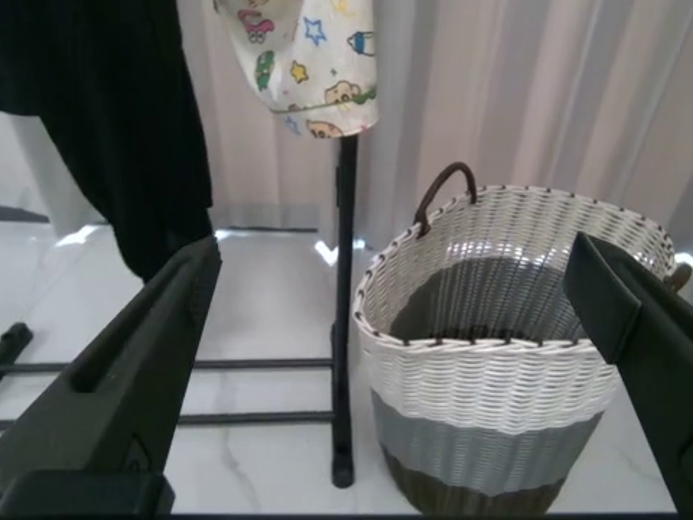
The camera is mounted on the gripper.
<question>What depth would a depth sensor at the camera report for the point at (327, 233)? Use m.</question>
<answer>Roughly 1.4 m.</answer>
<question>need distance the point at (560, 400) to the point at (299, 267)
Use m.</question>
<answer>Roughly 0.9 m.</answer>
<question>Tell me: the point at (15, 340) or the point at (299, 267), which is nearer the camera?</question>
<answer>The point at (15, 340).</answer>
